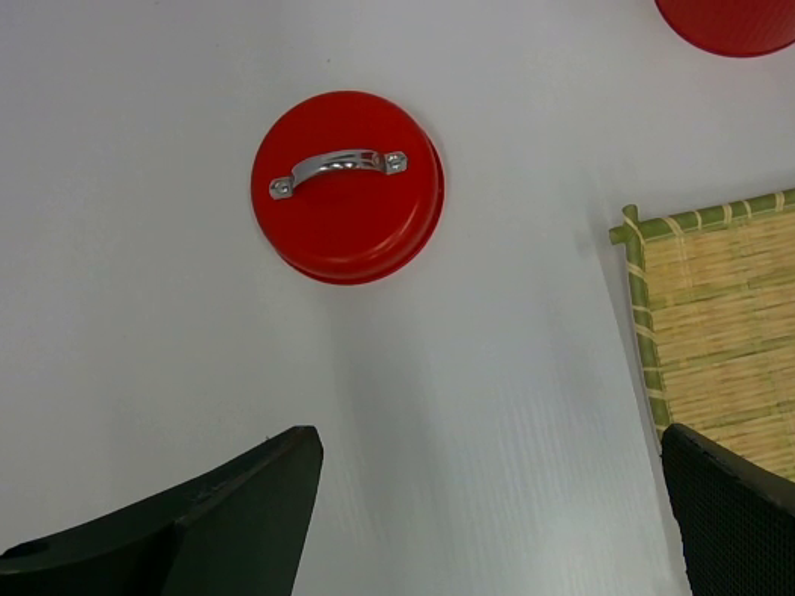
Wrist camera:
(1) Tell me the width of the round red lid in the real world. Report lengths in m. Leave out the unit.
Solution: 0.108
(2) So how far away from us is the round red lid in this picture? Report lengths in m. Leave out the unit.
Solution: 0.320
